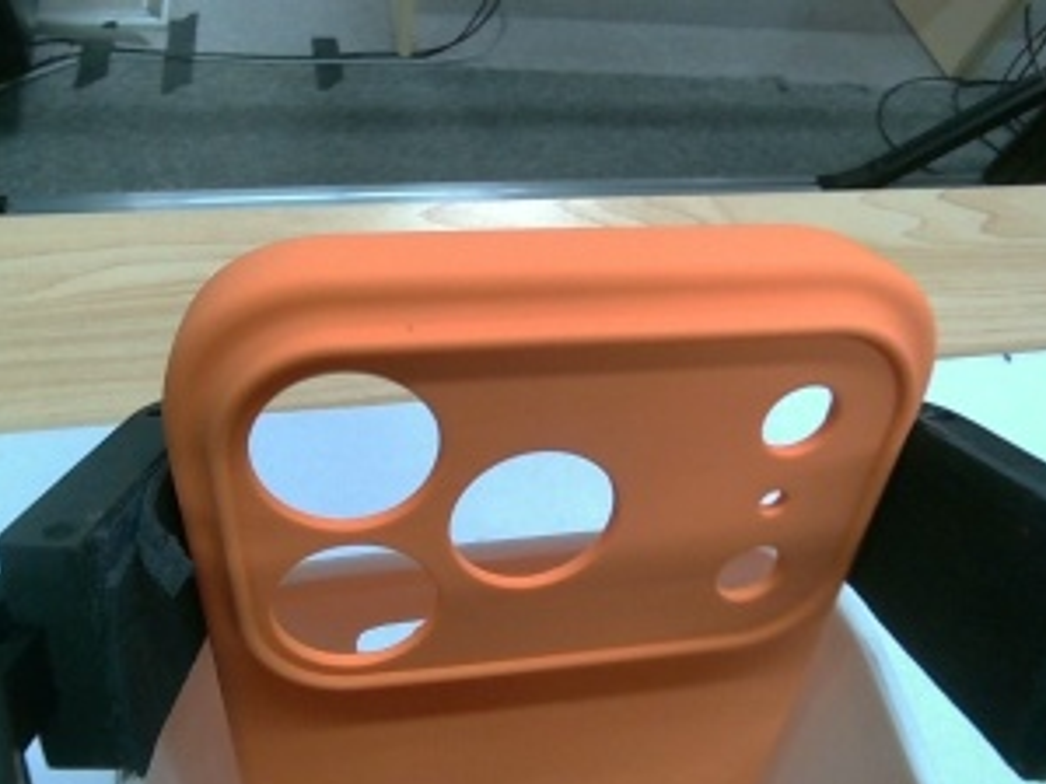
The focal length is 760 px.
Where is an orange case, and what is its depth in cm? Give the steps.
Pixel: (571, 712)
Endpoints: (187, 533), (858, 533)
Apparent span = 858 - 187 = 671 px
Real span ≈ 6.8 cm
Depth = focal length · real span / apparent span = 760 · 6.8 / 671 = 7.7 cm
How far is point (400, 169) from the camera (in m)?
1.260
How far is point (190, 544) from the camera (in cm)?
7.3
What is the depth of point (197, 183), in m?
1.188
